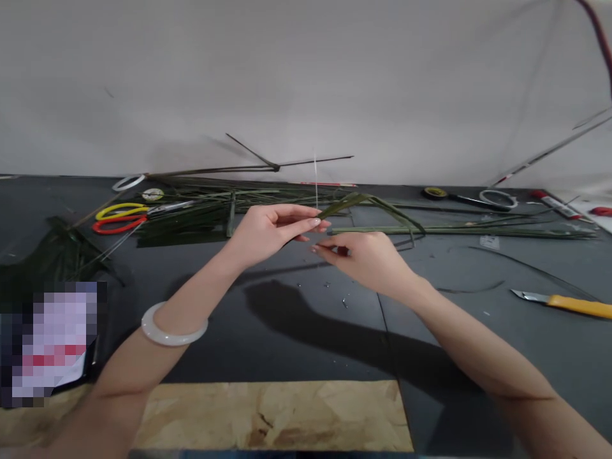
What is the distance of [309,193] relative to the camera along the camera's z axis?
519mm

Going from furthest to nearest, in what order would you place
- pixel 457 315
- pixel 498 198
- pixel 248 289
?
pixel 498 198 > pixel 248 289 > pixel 457 315

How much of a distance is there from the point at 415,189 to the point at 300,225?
53.4 centimetres

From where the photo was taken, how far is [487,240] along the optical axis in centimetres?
50.3

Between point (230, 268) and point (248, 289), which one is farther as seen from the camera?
point (248, 289)

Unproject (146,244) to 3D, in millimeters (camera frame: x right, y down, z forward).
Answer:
(-331, 40, 383)

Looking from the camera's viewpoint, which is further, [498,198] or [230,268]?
[498,198]

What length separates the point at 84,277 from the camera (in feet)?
1.034

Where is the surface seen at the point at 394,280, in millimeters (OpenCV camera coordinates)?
(84, 66, 206)

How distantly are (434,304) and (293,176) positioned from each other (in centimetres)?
47.7

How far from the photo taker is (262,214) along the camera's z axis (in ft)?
0.670

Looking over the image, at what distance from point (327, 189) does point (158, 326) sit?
509 millimetres

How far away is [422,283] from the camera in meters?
0.218

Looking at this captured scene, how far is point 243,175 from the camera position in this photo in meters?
0.528

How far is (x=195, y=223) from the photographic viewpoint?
1.340 ft

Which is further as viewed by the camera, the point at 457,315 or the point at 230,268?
the point at 457,315

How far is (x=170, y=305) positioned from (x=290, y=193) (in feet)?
1.336

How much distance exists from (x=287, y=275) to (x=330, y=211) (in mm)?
205

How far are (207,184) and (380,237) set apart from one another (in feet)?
1.595

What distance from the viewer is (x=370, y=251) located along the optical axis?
20.8cm

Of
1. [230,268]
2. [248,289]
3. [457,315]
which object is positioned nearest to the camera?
[230,268]

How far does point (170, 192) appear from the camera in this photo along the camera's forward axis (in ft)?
1.584

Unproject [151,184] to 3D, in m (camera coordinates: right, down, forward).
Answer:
(-0.424, -0.162, 0.511)
